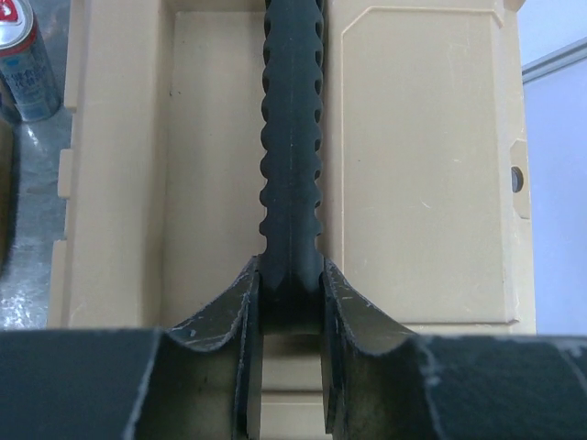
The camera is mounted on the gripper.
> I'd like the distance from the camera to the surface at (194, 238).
It's roughly 165 millimetres from the lens.
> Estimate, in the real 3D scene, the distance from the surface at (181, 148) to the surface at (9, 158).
roughly 248 millimetres
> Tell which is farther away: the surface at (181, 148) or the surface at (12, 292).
The surface at (12, 292) is the more distant one.
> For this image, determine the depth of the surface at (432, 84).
The camera is 176 millimetres from the surface at (432, 84).
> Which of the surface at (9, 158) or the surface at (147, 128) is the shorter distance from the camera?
Looks like the surface at (147, 128).
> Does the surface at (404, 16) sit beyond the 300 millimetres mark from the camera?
no
